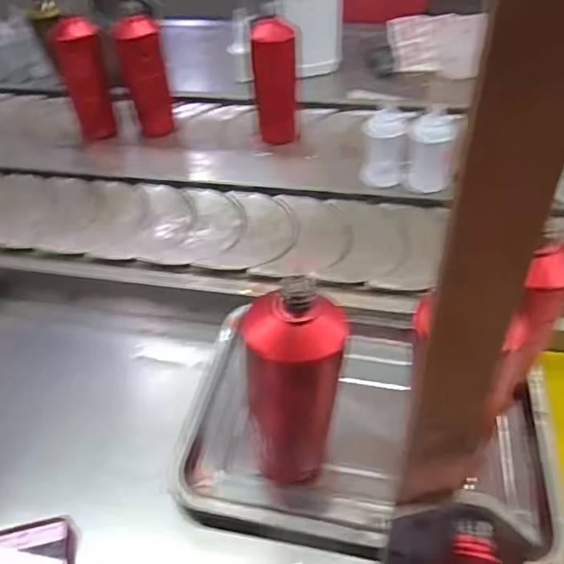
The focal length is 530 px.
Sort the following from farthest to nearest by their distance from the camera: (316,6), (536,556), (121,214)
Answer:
1. (316,6)
2. (121,214)
3. (536,556)

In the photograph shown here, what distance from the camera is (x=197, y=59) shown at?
1.650 m

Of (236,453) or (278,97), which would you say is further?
(278,97)

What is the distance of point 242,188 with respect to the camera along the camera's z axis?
2.735ft

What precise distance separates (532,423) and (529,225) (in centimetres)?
37.5

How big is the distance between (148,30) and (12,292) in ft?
1.569

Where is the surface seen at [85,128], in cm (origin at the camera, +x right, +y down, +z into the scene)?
(-35.7, -27.8, 96.8)

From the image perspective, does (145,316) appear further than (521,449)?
Yes

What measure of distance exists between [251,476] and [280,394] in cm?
13.5

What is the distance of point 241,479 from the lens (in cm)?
51.4

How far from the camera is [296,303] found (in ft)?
1.285

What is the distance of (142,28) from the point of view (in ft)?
2.889

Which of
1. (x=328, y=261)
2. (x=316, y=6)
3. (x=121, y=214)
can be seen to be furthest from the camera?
(x=316, y=6)

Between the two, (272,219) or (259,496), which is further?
(272,219)

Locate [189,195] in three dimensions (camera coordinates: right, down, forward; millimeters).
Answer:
(-144, -134, 826)

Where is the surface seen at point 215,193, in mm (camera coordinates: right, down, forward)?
(-103, -138, 828)

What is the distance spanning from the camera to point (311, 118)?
101.2cm

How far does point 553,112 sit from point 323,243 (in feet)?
1.786

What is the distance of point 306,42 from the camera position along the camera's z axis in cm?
116.9

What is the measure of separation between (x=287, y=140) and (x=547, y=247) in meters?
0.582

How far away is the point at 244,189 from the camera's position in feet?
2.730

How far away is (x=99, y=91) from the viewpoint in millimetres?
946

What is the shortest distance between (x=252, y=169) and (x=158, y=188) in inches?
6.29
